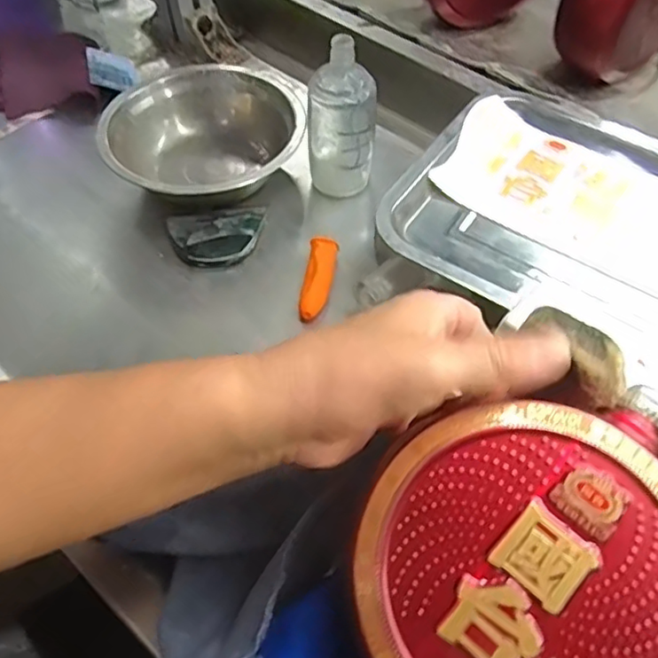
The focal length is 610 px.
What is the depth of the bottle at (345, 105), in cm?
48.2
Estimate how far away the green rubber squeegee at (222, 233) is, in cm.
48.4
